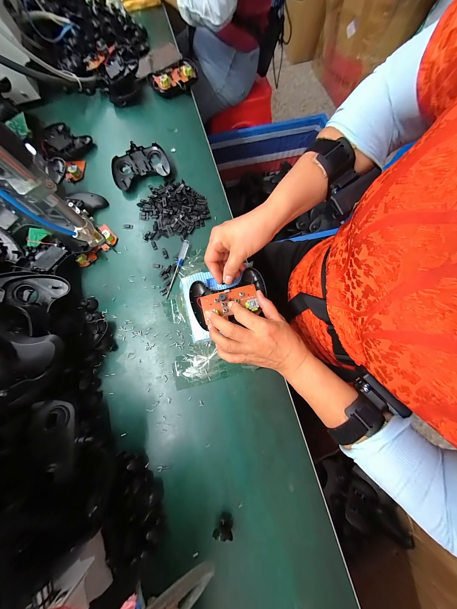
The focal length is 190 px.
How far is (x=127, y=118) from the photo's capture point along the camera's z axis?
0.489 metres

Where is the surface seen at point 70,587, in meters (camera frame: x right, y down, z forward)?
(-0.151, 0.270, 0.185)

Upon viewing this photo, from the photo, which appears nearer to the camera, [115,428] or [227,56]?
[115,428]

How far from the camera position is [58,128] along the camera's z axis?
471 millimetres

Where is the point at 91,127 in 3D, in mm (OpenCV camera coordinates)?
(-340, -440, 480)

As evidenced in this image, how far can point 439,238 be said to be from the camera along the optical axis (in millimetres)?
145

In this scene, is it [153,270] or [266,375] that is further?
[153,270]

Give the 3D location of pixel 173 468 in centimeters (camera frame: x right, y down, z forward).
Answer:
(-8.3, 24.7, 29.2)

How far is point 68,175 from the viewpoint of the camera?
16.93 inches

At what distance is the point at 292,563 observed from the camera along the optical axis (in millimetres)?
254

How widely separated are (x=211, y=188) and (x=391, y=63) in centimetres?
29.6

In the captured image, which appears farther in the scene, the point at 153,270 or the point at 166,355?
the point at 153,270

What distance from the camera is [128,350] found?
0.338m

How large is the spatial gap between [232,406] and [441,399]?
24.4 centimetres

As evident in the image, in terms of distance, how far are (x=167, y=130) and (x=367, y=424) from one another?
688 millimetres

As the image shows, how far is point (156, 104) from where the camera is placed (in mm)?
496

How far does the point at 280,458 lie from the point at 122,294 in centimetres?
38.2

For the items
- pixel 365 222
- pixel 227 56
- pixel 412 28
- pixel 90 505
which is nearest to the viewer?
pixel 365 222

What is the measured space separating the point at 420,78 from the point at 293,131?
997 mm

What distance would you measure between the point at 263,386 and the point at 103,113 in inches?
29.05

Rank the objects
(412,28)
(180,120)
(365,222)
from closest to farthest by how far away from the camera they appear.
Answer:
(365,222)
(180,120)
(412,28)

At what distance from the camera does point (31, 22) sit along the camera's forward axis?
1.585ft

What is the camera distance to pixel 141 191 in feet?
1.389
